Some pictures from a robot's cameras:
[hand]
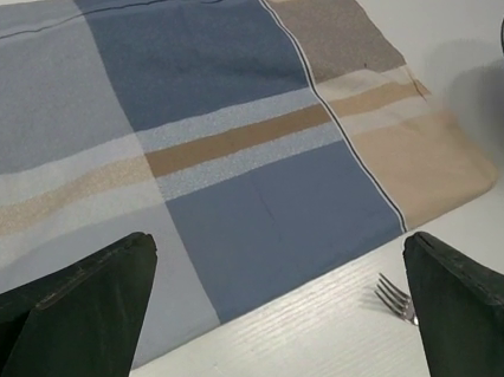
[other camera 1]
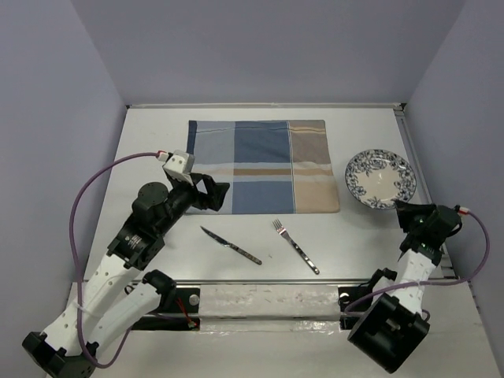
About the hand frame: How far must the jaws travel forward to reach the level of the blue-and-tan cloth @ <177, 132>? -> 25.0 centimeters
